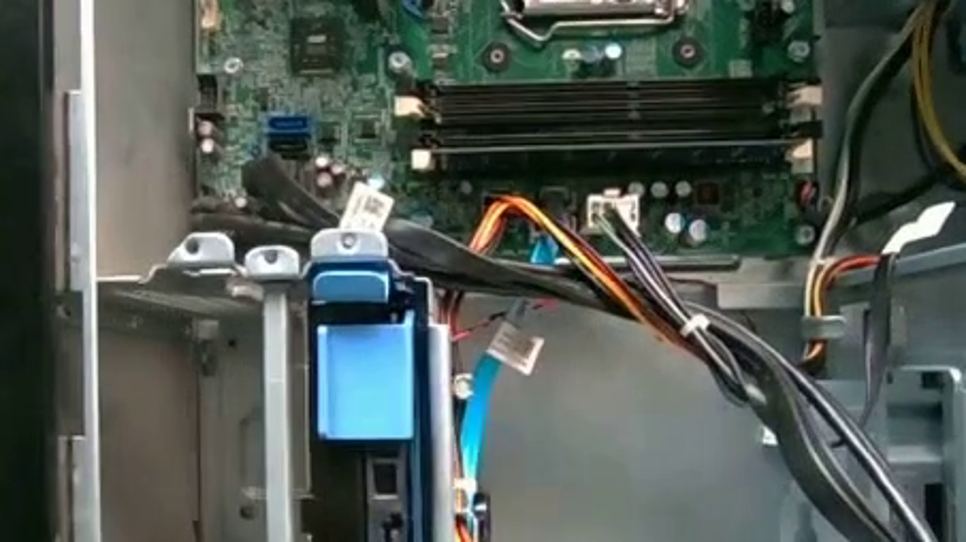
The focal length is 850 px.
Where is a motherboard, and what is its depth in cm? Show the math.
Pixel: (448, 24)
Endpoints: (197, 46), (815, 46)
Span in pixels = 815 − 197 = 618 px
True span ≈ 24.4 cm
Depth = focal length × true span ÷ span in pixels = 850 × 24.4 ÷ 618 = 33.6 cm
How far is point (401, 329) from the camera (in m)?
0.193
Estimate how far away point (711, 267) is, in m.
0.337
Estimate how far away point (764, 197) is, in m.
0.330
